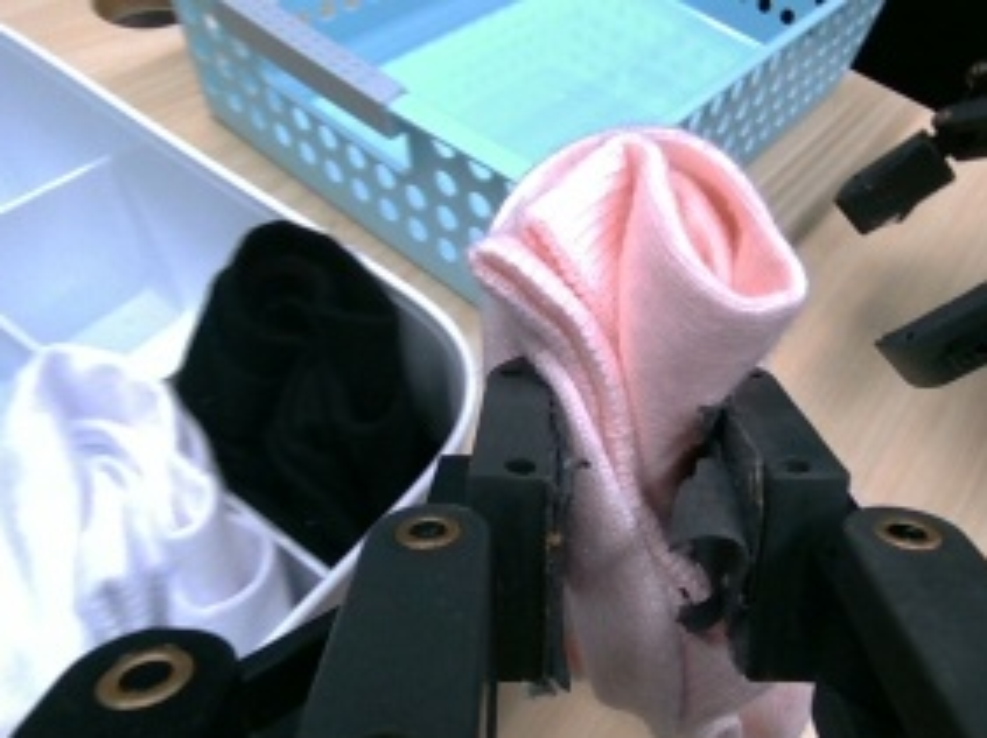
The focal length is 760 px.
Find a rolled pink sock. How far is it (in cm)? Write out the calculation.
Pixel: (656, 316)
Edge pixels: (638, 131), (638, 715)
Size in pixels = 715 - 131 = 584 px
Real size ≈ 7.5 cm
Depth = focal length * real size / size in pixels = 760 * 7.5 / 584 = 9.8 cm
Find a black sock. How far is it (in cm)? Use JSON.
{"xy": [292, 369], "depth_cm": 18.2}
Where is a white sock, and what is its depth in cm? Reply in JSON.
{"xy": [78, 473], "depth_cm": 15.3}
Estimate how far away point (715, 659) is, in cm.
9.6
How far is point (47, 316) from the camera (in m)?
0.240
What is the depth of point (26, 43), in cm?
22.1
